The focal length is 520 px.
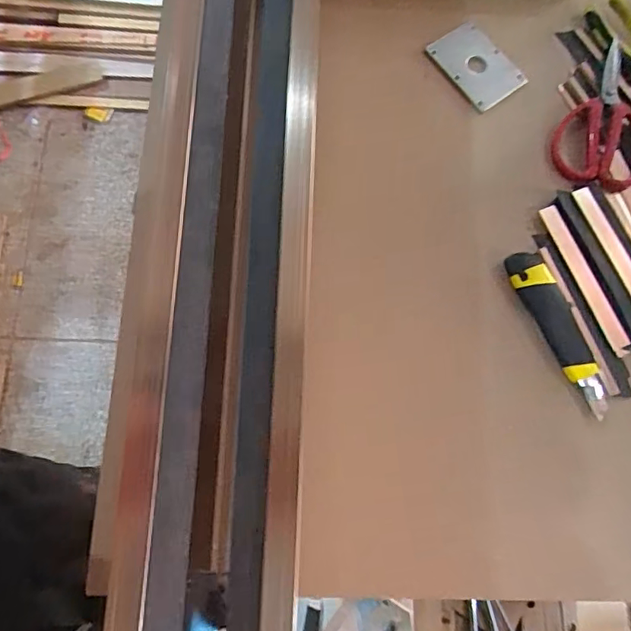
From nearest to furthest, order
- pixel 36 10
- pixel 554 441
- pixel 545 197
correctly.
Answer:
1. pixel 554 441
2. pixel 545 197
3. pixel 36 10

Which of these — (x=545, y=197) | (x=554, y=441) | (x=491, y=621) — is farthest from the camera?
(x=491, y=621)

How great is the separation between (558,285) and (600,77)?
265mm

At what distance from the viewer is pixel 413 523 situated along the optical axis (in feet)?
1.58

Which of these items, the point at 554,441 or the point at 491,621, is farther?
the point at 491,621

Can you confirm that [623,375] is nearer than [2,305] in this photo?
Yes

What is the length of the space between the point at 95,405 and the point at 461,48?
1163 mm

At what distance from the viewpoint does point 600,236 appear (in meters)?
0.56

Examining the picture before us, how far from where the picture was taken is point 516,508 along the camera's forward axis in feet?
1.56

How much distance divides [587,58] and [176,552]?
673 millimetres

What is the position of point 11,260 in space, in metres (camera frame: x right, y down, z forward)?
(-0.795, -0.144, 1.351)

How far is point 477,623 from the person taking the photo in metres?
1.25

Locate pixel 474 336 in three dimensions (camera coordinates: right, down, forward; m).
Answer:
(0.161, 0.021, 0.522)

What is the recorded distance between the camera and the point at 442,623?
1.25 metres

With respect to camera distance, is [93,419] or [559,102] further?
[93,419]

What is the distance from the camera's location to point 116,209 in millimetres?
1424

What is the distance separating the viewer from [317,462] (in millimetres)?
509

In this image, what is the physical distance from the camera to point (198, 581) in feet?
1.30

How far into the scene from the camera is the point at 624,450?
1.625ft

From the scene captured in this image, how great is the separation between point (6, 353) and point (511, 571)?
1.28 m

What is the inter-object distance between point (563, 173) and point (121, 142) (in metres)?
1.25

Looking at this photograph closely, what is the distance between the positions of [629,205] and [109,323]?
1185mm

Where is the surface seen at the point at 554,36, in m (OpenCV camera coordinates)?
(0.288, -0.336, 0.623)
